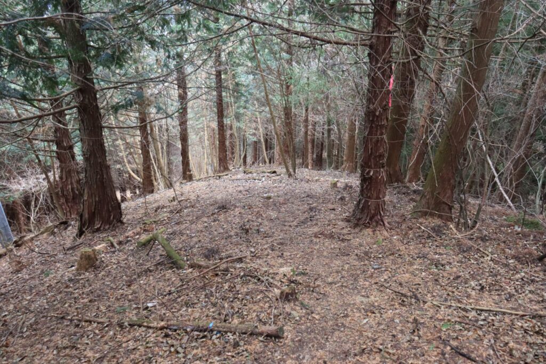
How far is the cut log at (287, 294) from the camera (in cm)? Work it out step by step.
Edge pixels: (279, 293), (297, 293)
True size ≈ 21.4 cm
Apparent size = 297 - 279 = 18 px
Focal length ≈ 280 px
Depth = focal length · true size / apparent size = 280 · 21.4 / 18 = 332.9 cm
